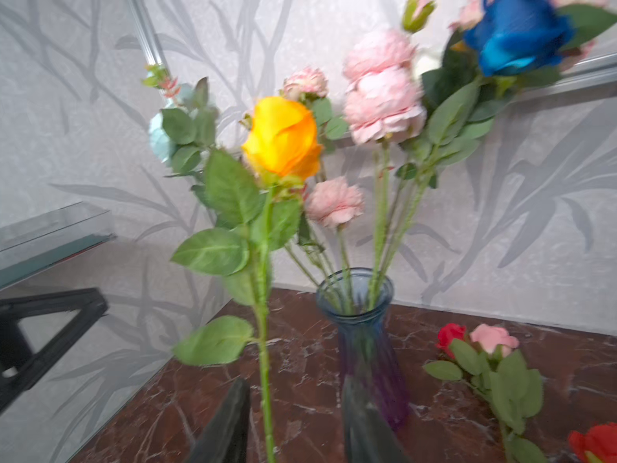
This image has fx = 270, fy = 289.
The approach-axis offset between the TCP and the vase at <370, 365> is 18 cm.
The vase at <370, 365> is positioned to the gripper's right.
